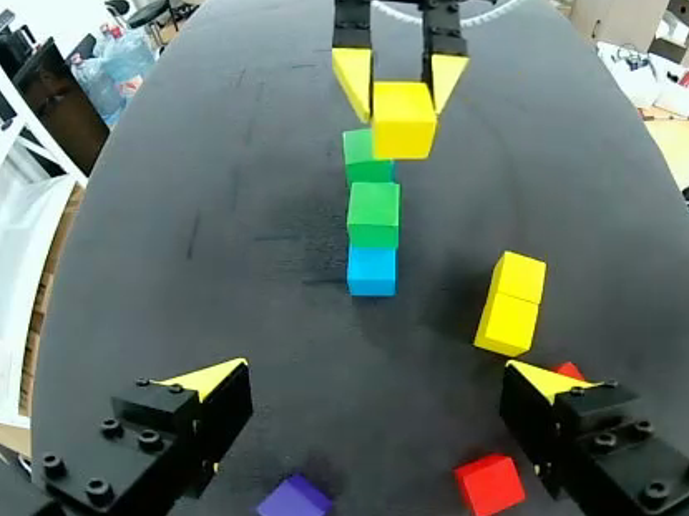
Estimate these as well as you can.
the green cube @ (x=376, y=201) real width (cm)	3
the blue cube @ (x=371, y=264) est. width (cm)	3
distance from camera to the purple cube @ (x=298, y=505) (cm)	15
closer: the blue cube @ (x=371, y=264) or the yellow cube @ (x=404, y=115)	yellow cube
